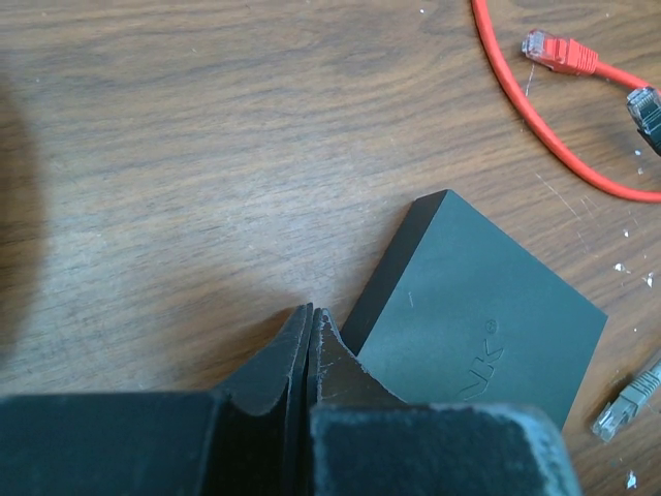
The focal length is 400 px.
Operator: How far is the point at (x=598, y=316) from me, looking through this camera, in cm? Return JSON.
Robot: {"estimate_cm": 17.4}
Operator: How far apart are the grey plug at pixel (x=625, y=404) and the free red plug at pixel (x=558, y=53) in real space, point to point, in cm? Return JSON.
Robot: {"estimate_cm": 18.3}
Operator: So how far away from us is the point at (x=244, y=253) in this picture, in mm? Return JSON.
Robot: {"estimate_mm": 153}
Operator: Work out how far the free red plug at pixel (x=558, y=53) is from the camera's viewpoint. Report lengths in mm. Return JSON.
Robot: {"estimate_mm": 198}
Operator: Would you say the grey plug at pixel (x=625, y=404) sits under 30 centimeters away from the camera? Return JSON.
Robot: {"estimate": true}
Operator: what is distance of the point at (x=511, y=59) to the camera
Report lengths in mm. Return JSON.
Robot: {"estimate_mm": 200}
